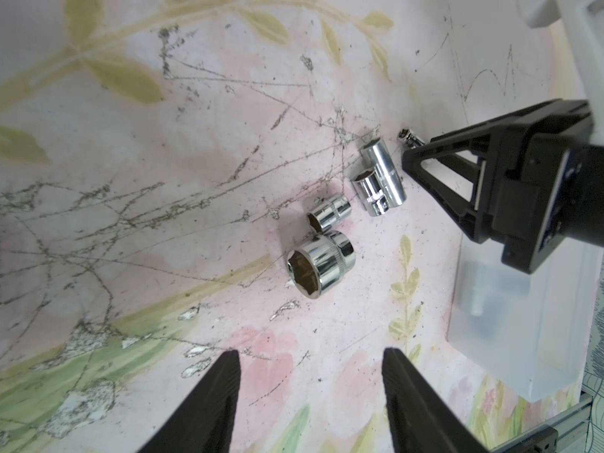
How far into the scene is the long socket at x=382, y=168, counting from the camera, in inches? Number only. 7.0
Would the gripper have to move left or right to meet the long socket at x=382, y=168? right
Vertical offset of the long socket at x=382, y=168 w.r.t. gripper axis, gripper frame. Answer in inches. up by 1.5
